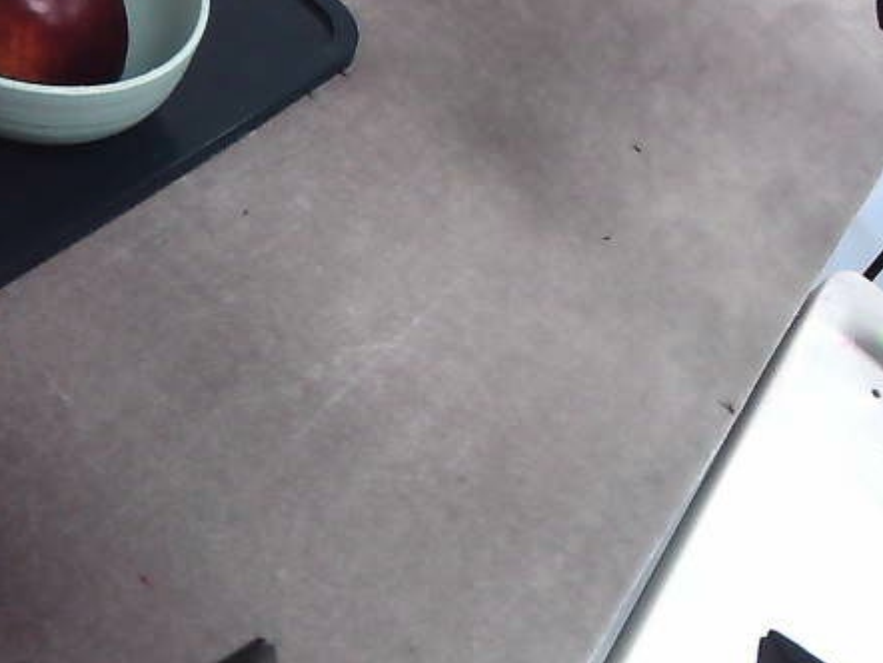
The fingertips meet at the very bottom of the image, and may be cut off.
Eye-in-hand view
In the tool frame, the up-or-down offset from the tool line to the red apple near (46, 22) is 0.10 meters up.
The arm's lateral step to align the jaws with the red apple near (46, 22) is 0.17 meters left.
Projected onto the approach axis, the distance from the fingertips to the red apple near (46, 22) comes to 0.24 meters.
